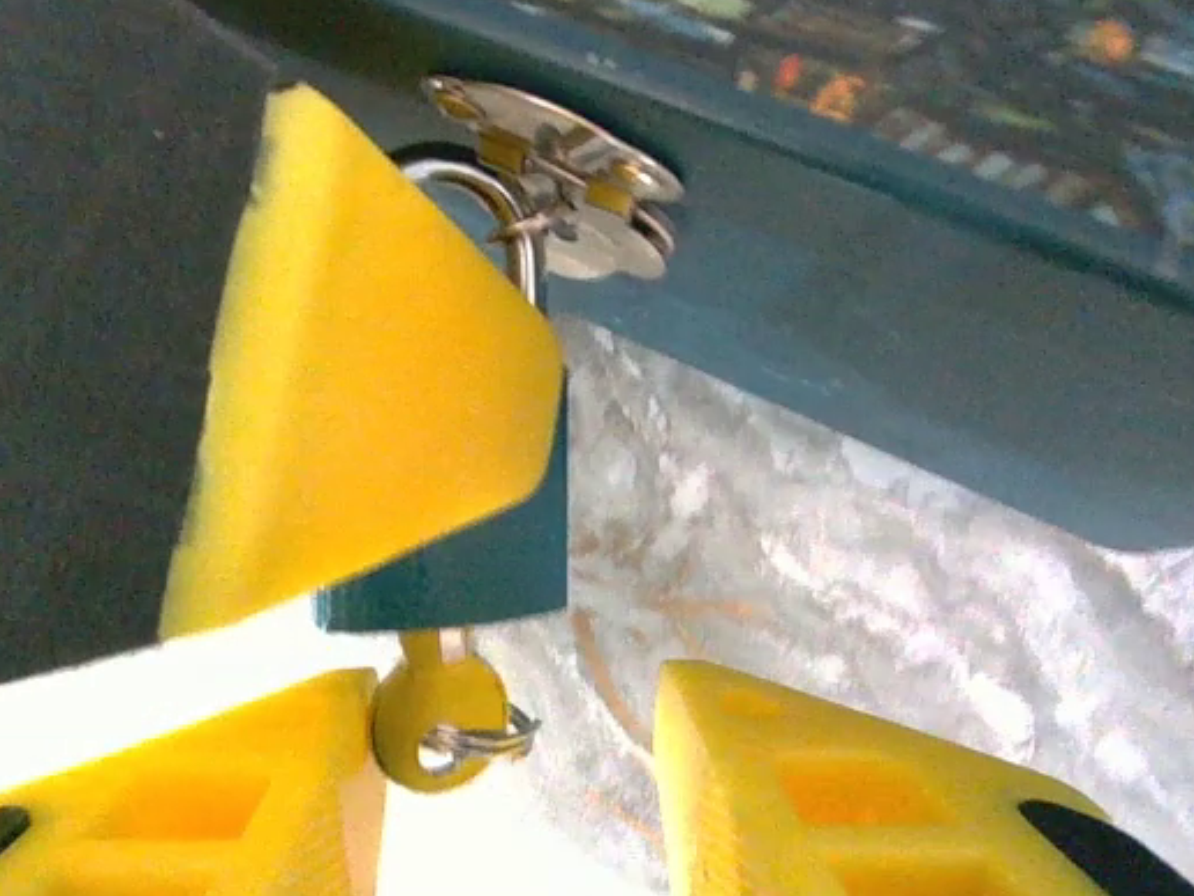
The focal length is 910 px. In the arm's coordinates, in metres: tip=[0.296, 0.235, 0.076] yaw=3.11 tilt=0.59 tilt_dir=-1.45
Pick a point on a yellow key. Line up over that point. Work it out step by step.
Yellow key: at (426, 711)
Spot straight below the gripper: (524, 711)
Error right in the image ≈ -0.008 m
Error up in the image ≈ 0.003 m
Image right, in the arm's axes = (cos(yaw), sin(yaw)) = (cos(3.11), sin(3.11)) = (-1.000, 0.032)
Image up, in the arm's axes = (-sin(yaw), cos(yaw)) = (-0.032, -1.000)
Move = error right · image right + error up · image up = -0.008 · (-1.000, 0.032) + 0.003 · (-0.032, -1.000) = (0.008, -0.003) m
Goal = tip + move = (0.296, 0.235) + (0.008, -0.003) = (0.304, 0.232) m
Length of the move = √(0.008² + (-0.003)²) = 0.009 m
Lined up to begin with (within 0.02 m)? 0.009 < 0.02, so yes
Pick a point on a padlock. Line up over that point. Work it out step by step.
Padlock: at (466, 566)
Spot straight below the gripper: (524, 711)
Error right in the image ≈ -0.004 m
Error up in the image ≈ 0.016 m
Image right, in the arm's axes = (cos(yaw), sin(yaw)) = (cos(3.11), sin(3.11)) = (-1.000, 0.032)
Image up, in the arm's axes = (-sin(yaw), cos(yaw)) = (-0.032, -1.000)
Move = error right · image right + error up · image up = -0.004 · (-1.000, 0.032) + 0.016 · (-0.032, -1.000) = (0.003, -0.016) m
Goal = tip + move = (0.296, 0.235) + (0.003, -0.016) = (0.299, 0.219) m
Length of the move = √(0.003² + (-0.016)²) = 0.016 m
Lined up to begin with (within 0.02 m)? 0.016 < 0.02, so yes
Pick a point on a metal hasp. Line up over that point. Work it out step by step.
Metal hasp: at (547, 184)
Spot straight below the gripper: (524, 711)
Error right in the image ≈ 0.004 m
Error up in the image ≈ 0.054 m
Image right, in the arm's axes = (cos(yaw), sin(yaw)) = (cos(3.11), sin(3.11)) = (-1.000, 0.032)
Image up, in the arm's axes = (-sin(yaw), cos(yaw)) = (-0.032, -1.000)
Move = error right · image right + error up · image up = 0.004 · (-1.000, 0.032) + 0.054 · (-0.032, -1.000) = (-0.006, -0.054) m
Goal = tip + move = (0.296, 0.235) + (-0.006, -0.054) = (0.290, 0.181) m
Length of the move = √((-0.006)² + (-0.054)²) = 0.054 m
Lined up to begin with (within 0.02 m)? 0.054 ≥ 0.02, so no
